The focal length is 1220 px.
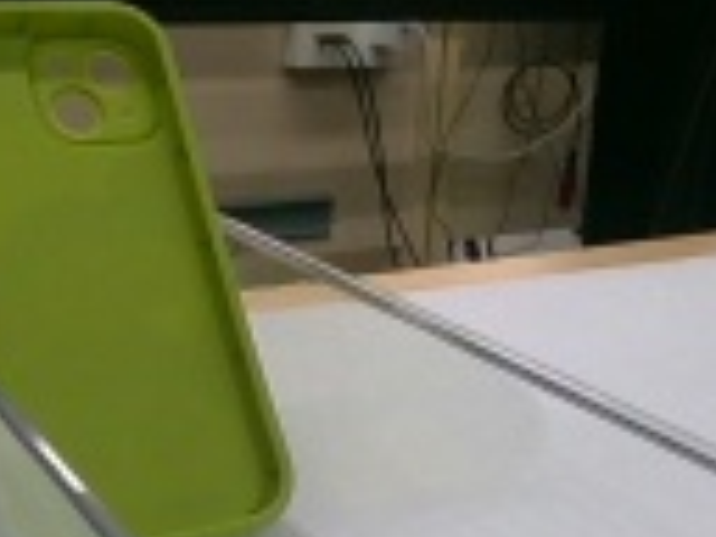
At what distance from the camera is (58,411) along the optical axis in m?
0.291

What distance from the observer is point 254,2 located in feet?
4.100

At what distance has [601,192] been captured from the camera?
1.679 m

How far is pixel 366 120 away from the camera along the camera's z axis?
5.667 ft

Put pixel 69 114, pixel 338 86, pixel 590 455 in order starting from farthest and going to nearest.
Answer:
pixel 338 86 > pixel 69 114 > pixel 590 455

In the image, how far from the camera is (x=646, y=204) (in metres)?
1.665

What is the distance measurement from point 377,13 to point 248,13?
0.503 ft

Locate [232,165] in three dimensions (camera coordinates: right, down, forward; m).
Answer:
(-0.173, -0.137, 1.647)

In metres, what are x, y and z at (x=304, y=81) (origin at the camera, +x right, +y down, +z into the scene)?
(-0.077, -0.249, 1.663)

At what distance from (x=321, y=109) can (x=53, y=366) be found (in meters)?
1.413

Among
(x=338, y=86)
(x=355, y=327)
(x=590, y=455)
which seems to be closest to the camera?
(x=590, y=455)

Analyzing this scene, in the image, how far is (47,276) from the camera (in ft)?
1.000

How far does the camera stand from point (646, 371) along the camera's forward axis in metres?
0.461

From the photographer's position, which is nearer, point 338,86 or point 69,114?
point 69,114

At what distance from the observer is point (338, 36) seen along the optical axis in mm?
1661

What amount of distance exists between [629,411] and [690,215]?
4.772 ft

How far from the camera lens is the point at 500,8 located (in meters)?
1.419

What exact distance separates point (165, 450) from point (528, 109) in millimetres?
1619

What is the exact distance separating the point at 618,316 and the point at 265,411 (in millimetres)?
254

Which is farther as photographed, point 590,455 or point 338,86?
point 338,86

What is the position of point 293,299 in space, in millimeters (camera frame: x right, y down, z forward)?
(-17, 8, 300)

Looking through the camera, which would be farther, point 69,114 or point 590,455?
point 69,114

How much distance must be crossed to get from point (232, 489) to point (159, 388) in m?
0.032
